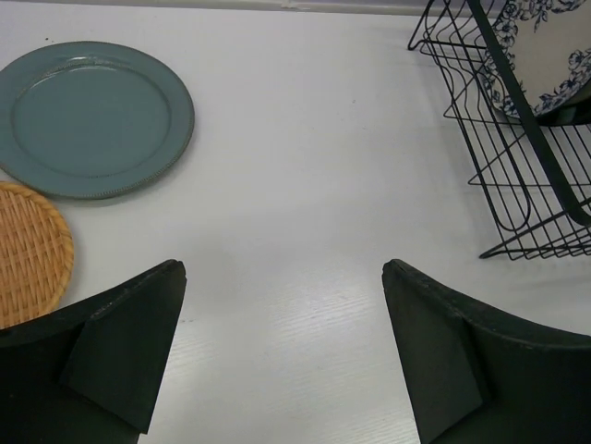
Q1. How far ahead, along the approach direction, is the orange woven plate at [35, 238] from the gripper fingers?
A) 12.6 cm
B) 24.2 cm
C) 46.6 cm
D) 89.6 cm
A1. A

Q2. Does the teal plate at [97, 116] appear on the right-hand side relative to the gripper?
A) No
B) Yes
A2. A

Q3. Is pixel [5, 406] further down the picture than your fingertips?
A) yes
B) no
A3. A

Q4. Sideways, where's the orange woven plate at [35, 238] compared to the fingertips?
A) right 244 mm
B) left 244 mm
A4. B

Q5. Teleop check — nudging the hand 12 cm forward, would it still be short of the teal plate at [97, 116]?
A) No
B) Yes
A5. B

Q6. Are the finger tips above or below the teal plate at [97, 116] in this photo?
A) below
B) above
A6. A

